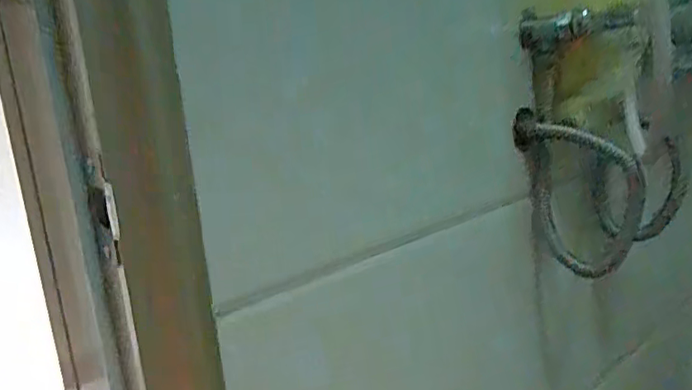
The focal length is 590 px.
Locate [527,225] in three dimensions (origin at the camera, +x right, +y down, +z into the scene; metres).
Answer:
(0.205, 0.035, 0.677)

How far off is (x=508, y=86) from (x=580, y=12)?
0.306 ft

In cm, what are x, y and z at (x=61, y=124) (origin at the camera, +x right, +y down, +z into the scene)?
(-18.2, -4.5, 37.7)

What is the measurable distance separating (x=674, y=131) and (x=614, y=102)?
0.276ft

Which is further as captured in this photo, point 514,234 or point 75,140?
point 514,234

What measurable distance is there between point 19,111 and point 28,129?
1.6 centimetres

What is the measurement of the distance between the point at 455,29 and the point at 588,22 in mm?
193

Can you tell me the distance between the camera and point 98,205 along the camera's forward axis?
367 millimetres

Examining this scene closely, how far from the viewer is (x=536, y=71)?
0.640 meters

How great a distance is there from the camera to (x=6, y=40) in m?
0.406

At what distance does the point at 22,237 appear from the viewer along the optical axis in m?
2.220

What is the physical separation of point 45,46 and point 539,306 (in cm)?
61.7

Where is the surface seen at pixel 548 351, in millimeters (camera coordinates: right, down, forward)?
(262, 202, 767)

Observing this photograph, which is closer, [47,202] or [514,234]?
[47,202]

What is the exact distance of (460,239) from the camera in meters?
0.587

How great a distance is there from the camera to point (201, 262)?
40.6cm

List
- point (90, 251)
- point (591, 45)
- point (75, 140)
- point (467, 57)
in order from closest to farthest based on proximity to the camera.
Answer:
point (75, 140)
point (90, 251)
point (467, 57)
point (591, 45)

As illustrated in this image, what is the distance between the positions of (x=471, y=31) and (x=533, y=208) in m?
0.257

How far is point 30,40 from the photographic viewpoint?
382mm

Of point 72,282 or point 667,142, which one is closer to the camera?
point 72,282

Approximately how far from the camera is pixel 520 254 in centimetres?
68.0

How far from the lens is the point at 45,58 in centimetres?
37.6

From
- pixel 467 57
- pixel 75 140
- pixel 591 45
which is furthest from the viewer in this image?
pixel 591 45
